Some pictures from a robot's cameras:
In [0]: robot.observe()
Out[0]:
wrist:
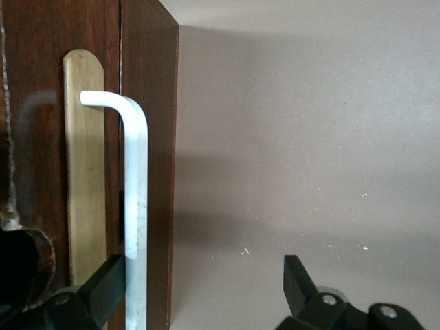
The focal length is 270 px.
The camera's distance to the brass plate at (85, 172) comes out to 14.6 cm.
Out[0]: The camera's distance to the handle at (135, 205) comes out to 13.9 cm.
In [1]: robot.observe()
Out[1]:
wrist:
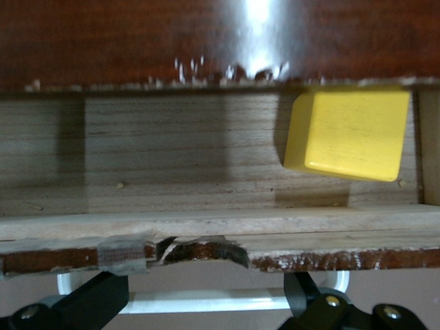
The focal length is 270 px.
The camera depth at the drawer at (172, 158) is 17.1 cm.
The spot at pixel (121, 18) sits 10.1 cm from the camera.
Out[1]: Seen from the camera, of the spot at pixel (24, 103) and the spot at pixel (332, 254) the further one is the spot at pixel (24, 103).
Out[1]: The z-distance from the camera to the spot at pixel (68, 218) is 14.1 cm.
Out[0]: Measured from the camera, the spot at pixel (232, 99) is 27.4 cm away.
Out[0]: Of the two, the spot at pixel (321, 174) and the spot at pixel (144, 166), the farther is the spot at pixel (321, 174).
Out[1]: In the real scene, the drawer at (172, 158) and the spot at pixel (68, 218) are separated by 6.7 cm, point to point.
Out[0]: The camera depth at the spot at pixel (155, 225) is 25.4 cm.
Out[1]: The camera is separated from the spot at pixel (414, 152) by 17.4 cm.
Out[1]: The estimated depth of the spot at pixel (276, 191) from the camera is 17.0 cm.
